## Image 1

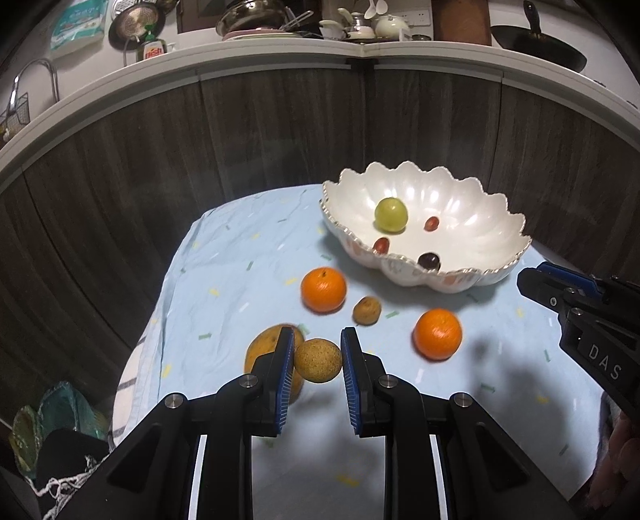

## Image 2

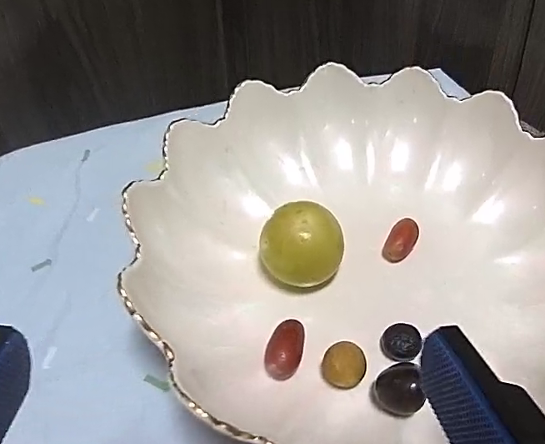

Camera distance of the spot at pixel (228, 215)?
About 12.7 in
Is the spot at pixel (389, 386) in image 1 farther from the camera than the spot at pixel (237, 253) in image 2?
No
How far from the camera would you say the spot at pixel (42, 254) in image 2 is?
About 12.6 in
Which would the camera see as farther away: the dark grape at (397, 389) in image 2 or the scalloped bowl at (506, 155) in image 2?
The scalloped bowl
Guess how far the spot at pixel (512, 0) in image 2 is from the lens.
About 15.9 in
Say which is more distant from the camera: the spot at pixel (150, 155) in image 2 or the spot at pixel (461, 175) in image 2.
The spot at pixel (150, 155) in image 2
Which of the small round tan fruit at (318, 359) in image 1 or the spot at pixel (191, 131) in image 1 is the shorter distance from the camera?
The small round tan fruit at (318, 359) in image 1
